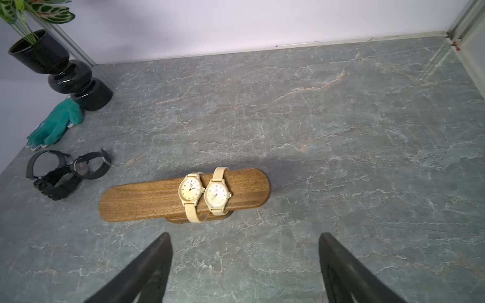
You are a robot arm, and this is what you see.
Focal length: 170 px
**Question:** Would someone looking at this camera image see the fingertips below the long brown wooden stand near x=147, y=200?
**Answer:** Yes.

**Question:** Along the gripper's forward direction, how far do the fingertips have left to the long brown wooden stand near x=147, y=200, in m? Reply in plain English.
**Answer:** Around 0.120 meters forward.

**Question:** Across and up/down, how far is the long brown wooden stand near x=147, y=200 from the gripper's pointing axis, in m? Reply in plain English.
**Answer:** The in-plane displacement from the gripper axis to the long brown wooden stand near x=147, y=200 amounts to 0.138 meters to the left and 0.082 meters down.

